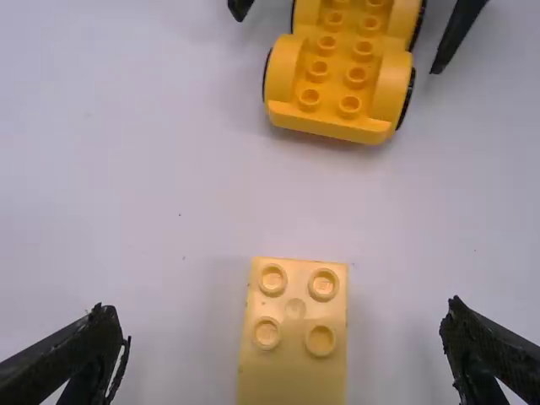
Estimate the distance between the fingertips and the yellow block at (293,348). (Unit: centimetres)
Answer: 1.0 cm
